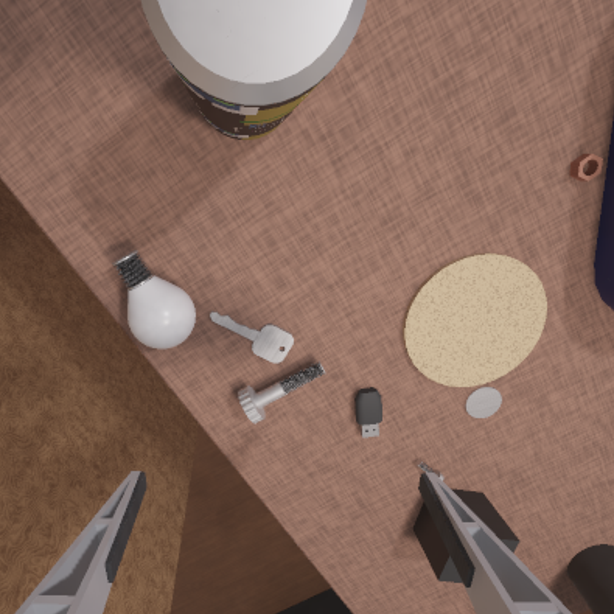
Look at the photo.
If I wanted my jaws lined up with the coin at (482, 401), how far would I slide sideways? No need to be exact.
right by 15 cm
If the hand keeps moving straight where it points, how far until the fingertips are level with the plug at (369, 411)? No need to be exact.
12 cm
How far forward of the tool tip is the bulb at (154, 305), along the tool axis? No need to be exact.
9 cm
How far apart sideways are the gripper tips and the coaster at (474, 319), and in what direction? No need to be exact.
right by 13 cm
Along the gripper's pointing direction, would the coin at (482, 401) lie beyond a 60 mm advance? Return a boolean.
true
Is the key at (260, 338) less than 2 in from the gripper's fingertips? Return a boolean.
false
